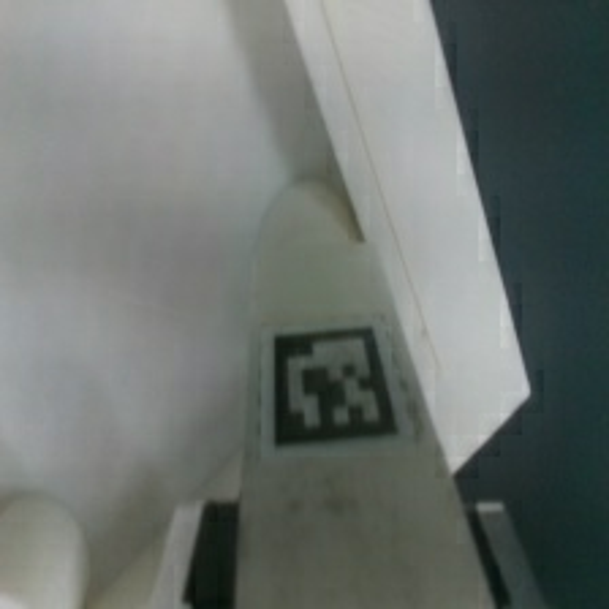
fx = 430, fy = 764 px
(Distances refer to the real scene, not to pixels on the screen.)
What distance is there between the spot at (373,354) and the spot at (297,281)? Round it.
Roughly 2 centimetres.

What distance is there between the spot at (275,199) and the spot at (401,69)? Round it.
Roughly 5 centimetres.

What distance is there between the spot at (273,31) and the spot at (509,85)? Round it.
Roughly 7 centimetres.

